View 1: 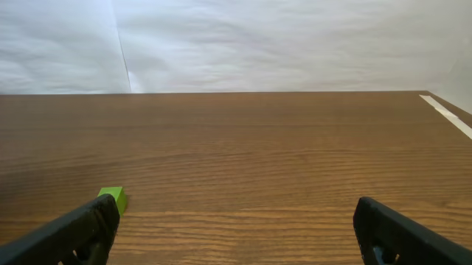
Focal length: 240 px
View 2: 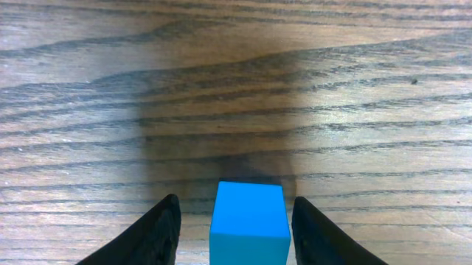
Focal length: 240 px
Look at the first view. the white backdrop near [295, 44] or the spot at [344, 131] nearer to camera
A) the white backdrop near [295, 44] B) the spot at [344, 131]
B
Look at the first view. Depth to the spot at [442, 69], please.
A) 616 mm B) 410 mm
A
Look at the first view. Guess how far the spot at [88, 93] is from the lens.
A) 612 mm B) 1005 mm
A
